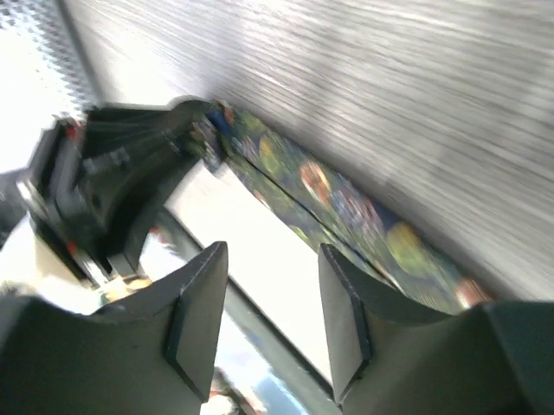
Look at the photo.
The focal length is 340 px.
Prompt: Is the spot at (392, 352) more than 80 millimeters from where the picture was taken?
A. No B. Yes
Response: A

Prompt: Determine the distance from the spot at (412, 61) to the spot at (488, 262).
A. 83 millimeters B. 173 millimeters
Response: A

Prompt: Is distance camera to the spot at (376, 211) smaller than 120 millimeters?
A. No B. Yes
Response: A

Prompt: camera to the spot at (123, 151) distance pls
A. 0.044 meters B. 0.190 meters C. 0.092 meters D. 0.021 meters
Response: B

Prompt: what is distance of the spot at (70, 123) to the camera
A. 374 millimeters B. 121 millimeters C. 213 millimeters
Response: C

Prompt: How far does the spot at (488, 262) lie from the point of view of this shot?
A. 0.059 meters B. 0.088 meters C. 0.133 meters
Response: C

